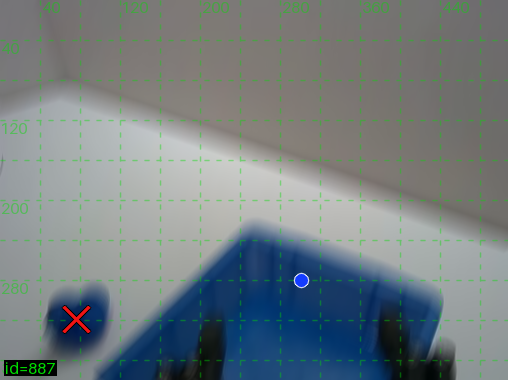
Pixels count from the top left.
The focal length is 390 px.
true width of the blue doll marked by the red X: 0.05 m
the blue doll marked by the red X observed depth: 0.32 m
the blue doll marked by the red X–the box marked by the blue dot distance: 0.19 m
